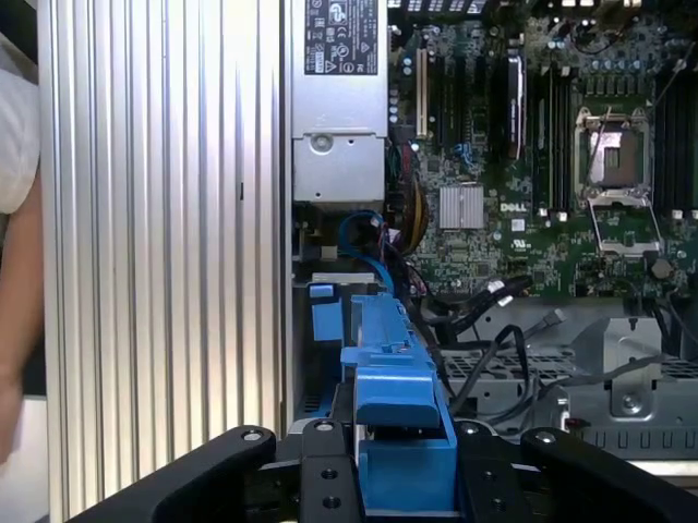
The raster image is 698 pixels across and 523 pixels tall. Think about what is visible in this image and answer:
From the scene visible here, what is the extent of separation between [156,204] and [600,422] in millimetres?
482

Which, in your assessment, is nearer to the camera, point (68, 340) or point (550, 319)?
point (550, 319)

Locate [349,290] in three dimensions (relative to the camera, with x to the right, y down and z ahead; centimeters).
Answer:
(0.0, 1.7, 31.1)

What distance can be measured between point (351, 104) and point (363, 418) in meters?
0.239

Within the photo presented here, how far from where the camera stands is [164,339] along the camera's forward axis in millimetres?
472

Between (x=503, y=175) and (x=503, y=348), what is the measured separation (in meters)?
0.177

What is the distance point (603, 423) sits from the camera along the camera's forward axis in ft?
1.205

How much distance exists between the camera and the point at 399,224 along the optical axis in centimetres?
40.2

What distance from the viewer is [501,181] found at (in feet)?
1.433

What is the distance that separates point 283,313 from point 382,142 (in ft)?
0.447

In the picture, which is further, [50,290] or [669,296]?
[50,290]

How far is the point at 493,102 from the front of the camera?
0.425 metres

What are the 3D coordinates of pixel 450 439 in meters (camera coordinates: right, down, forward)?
(0.025, 0.042, 0.105)

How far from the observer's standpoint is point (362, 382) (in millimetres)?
112

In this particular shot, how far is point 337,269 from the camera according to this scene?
36.1cm

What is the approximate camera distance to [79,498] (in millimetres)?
483

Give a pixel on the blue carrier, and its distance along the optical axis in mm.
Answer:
(399, 403), 105 mm

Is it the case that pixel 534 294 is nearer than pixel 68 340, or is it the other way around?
pixel 534 294
